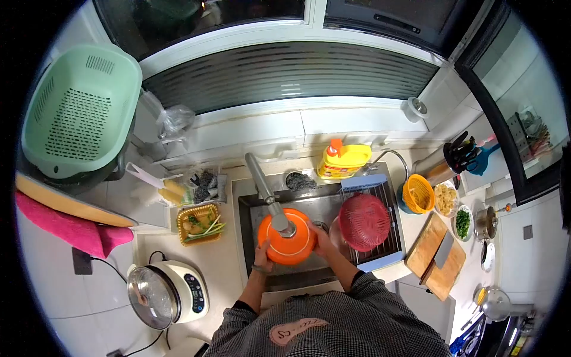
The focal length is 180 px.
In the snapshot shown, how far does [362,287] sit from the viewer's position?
0.386 m

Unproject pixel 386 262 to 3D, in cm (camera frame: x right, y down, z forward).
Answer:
(36.9, 30.2, 63.5)

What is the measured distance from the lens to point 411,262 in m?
0.604

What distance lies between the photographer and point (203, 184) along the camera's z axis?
59.8 cm

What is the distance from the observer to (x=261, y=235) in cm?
56.9

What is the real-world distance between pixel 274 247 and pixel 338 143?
0.365 m

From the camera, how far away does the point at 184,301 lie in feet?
1.564

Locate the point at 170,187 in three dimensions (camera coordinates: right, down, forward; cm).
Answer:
(-28.8, -0.1, 34.9)

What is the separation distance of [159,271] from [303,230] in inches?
24.95

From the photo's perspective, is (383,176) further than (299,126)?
Yes

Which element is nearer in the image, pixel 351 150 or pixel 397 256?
pixel 351 150

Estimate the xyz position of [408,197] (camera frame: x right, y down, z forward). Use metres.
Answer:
(0.432, 0.036, 0.607)

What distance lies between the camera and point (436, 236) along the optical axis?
0.630 metres

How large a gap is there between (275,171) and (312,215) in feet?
0.996

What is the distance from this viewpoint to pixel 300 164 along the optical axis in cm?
71.9

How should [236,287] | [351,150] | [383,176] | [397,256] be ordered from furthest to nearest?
1. [383,176]
2. [397,256]
3. [236,287]
4. [351,150]

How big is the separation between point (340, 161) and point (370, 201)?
0.855 feet

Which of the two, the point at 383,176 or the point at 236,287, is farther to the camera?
the point at 383,176

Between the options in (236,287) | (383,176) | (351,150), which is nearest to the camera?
(351,150)

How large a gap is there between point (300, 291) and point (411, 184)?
0.614 m

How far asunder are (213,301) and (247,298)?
22.9 centimetres

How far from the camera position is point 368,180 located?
73.5 centimetres

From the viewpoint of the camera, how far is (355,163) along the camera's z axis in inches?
21.48
